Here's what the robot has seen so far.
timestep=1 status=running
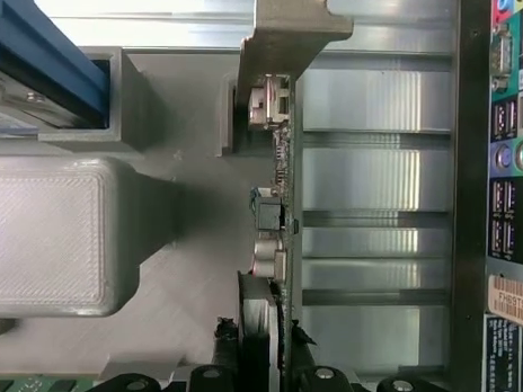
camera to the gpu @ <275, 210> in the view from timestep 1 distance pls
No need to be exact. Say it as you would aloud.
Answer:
fourteen centimetres
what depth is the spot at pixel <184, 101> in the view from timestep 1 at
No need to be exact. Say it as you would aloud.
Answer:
twenty-two centimetres
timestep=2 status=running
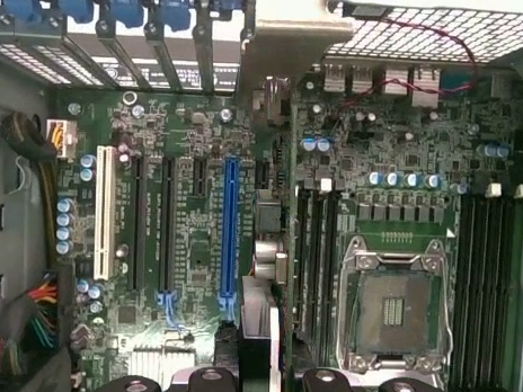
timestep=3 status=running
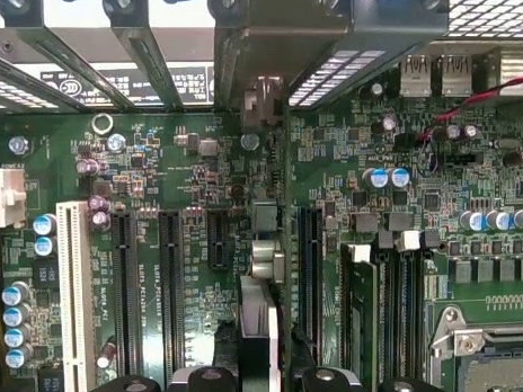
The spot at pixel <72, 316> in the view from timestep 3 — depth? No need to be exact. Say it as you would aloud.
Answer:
eighteen centimetres
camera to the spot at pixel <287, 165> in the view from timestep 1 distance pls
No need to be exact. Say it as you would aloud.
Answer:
fourteen centimetres
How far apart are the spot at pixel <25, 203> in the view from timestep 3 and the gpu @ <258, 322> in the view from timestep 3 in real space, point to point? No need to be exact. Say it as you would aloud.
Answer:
twelve centimetres
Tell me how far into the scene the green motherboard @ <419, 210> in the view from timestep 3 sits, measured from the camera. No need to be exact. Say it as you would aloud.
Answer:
twenty-one centimetres
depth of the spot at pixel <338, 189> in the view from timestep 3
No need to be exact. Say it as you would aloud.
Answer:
twenty centimetres
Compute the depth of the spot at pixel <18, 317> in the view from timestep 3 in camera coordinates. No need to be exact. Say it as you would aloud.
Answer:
eighteen centimetres
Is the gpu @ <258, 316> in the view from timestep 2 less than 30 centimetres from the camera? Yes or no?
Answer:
yes
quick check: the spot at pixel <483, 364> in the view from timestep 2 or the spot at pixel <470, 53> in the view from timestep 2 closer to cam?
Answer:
the spot at pixel <470, 53> in the view from timestep 2
